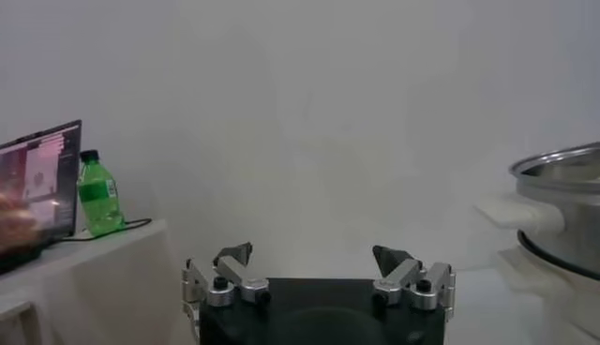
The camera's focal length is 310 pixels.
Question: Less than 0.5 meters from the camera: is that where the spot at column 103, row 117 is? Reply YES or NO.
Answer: NO.

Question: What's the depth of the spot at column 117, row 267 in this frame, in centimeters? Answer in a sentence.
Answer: The z-distance from the camera to the spot at column 117, row 267 is 89.8 centimeters.

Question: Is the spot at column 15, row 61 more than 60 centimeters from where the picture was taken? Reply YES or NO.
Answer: YES.

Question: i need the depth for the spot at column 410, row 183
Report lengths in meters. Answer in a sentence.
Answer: Seen from the camera, the spot at column 410, row 183 lies at a depth of 0.602 meters.

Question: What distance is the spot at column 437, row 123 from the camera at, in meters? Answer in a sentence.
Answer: From where the picture was taken, the spot at column 437, row 123 is about 0.573 meters away.

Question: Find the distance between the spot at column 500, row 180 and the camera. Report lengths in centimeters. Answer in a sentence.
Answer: From where the picture was taken, the spot at column 500, row 180 is about 55.3 centimeters away.

